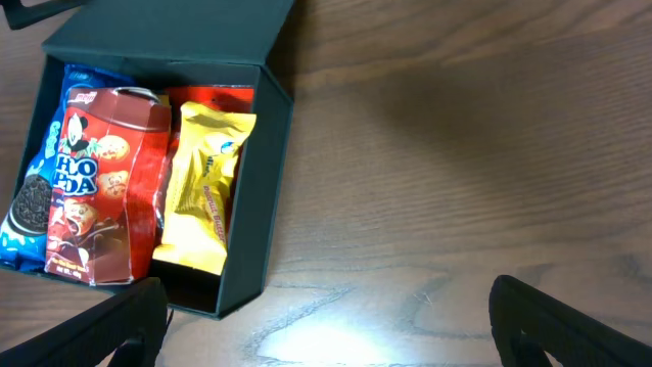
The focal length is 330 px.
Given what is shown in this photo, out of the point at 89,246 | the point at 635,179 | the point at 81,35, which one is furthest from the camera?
the point at 81,35

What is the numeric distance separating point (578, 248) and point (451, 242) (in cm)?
9.5

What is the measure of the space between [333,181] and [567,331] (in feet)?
0.786

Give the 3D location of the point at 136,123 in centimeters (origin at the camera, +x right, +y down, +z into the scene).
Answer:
(-14.2, -4.5, 24.6)

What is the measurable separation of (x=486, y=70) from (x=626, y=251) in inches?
7.01

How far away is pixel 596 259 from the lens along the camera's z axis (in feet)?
0.838

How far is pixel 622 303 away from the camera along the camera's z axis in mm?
249

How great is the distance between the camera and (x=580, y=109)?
269 millimetres

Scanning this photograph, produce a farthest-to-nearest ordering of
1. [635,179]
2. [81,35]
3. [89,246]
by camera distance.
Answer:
1. [81,35]
2. [635,179]
3. [89,246]

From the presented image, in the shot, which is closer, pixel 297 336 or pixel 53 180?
pixel 53 180

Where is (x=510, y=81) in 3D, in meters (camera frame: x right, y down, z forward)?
(0.157, -0.087, 0.281)

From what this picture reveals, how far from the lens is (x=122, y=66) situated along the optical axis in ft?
0.900

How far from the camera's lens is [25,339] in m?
0.336

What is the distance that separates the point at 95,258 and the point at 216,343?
0.434 feet

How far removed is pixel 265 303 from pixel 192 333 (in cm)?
7.7

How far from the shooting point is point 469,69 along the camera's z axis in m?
0.288

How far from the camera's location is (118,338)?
0.075 metres

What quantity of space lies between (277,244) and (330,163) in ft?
0.290

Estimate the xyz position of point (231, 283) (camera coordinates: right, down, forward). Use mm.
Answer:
(-66, 70, 232)

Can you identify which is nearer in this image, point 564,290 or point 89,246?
point 89,246

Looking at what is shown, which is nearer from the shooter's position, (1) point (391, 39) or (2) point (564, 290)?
(2) point (564, 290)

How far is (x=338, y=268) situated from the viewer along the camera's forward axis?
290 millimetres

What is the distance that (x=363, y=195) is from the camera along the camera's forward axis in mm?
293
